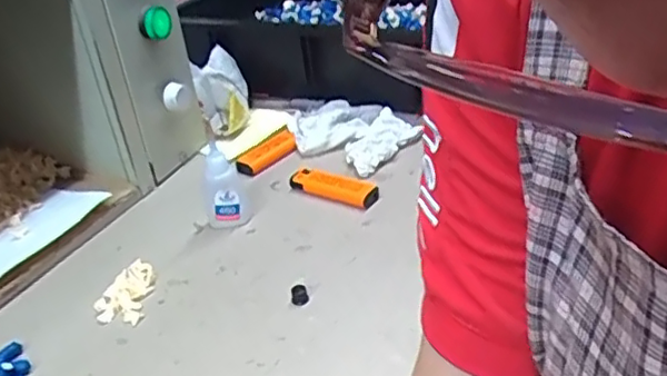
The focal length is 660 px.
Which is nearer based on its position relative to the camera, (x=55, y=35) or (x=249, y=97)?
(x=55, y=35)

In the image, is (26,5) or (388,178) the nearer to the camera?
(26,5)

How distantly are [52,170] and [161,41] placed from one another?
0.161m

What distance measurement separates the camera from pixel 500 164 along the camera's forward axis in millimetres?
260

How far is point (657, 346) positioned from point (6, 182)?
0.562m

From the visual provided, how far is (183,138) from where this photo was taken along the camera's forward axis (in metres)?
0.641

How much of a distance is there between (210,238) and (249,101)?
245 mm

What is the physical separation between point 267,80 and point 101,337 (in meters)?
0.389

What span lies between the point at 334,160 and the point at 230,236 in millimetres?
130

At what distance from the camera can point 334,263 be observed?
0.486 metres

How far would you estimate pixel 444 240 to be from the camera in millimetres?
283

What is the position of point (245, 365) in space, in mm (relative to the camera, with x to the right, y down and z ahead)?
(-54, 109, 408)

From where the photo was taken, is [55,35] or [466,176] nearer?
[466,176]

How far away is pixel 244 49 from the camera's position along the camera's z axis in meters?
0.765

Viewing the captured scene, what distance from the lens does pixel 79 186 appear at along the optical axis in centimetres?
59.6

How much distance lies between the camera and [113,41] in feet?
1.810

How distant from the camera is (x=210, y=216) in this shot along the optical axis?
1.767 feet

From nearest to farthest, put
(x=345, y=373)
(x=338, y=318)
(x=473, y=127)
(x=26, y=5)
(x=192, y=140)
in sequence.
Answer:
(x=473, y=127), (x=345, y=373), (x=338, y=318), (x=26, y=5), (x=192, y=140)

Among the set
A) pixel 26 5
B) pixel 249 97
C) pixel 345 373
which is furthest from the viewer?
pixel 249 97

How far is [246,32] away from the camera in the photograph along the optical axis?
2.604 ft

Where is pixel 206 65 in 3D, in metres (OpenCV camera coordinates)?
(-0.139, -0.134, 0.725)

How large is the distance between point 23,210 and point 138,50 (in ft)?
0.542

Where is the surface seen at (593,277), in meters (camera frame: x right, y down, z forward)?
(0.084, 0.029, 0.213)
